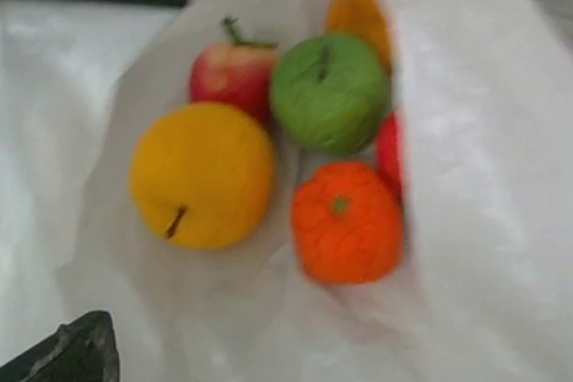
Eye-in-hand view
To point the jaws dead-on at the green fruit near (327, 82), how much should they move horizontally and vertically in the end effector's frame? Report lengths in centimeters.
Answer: It's 2.3 cm left and 6.1 cm down.
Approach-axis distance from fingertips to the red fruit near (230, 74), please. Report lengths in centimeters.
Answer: Approximately 27.3 cm.
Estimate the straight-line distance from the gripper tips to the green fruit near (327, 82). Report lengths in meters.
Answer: Estimated at 0.259 m.
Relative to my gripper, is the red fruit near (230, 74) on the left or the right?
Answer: My answer: left.
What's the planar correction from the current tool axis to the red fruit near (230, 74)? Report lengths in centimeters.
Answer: Shift 8.3 cm left and 6.5 cm down.
